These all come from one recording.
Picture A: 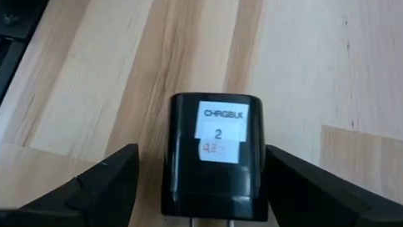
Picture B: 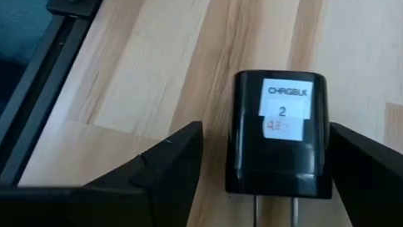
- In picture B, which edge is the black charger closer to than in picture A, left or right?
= right
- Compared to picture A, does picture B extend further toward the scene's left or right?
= left
